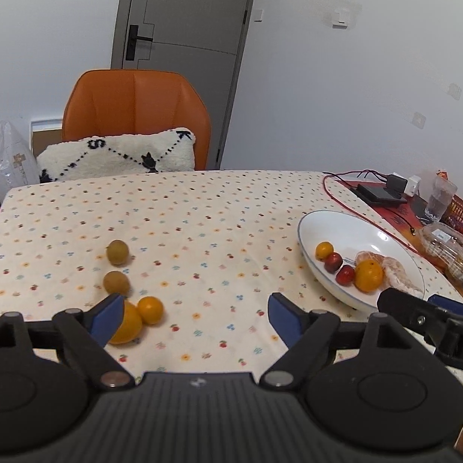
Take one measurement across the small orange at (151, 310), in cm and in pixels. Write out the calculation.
True span: about 2.5 cm
Edges: (144, 297), (157, 322)
Span in pixels = sqrt((157 - 144)^2 + (322 - 297)^2) = 28 px
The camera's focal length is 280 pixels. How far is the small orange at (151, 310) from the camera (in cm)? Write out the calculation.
Depth = focal length * true span / span in pixels = 280 * 2.5 / 28 = 25.0 cm
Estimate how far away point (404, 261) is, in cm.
34.0
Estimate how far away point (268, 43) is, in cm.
143.0
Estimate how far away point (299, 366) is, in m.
0.06
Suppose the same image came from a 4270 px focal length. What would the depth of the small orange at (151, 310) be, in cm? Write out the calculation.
Depth = focal length * true span / span in pixels = 4270 * 2.5 / 28 = 381.2 cm
